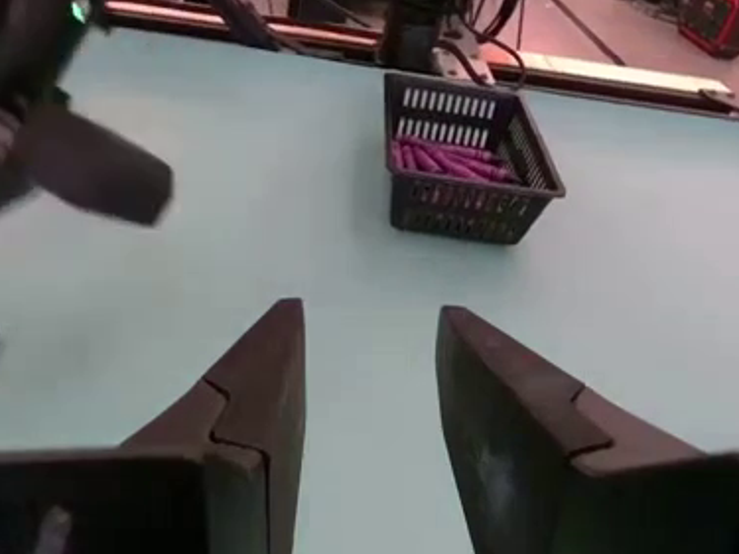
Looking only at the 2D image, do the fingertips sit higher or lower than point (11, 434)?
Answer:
higher
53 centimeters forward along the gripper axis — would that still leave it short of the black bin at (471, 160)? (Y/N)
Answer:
N
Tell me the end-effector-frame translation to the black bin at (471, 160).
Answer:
10.7 centimeters to the right, 7.1 centimeters down and 38.4 centimeters forward
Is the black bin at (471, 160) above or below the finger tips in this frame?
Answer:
above
